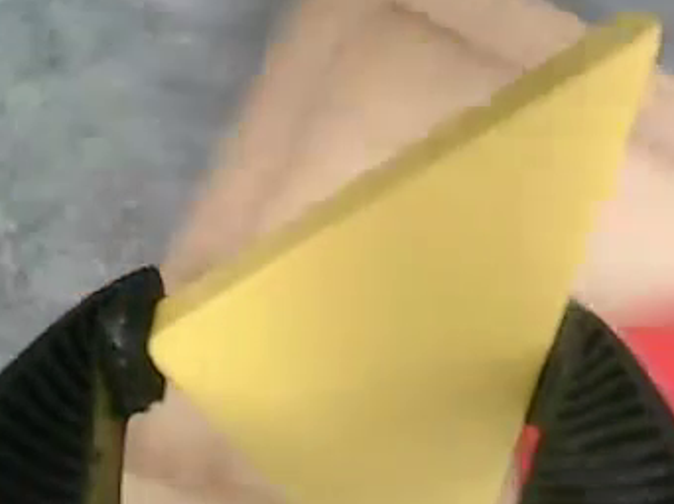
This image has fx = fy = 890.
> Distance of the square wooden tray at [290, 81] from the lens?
The square wooden tray at [290, 81] sits about 14 cm away.
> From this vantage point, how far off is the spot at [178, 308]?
Roughly 11 cm from the viewpoint.
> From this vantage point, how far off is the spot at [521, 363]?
The spot at [521, 363] sits about 12 cm away.
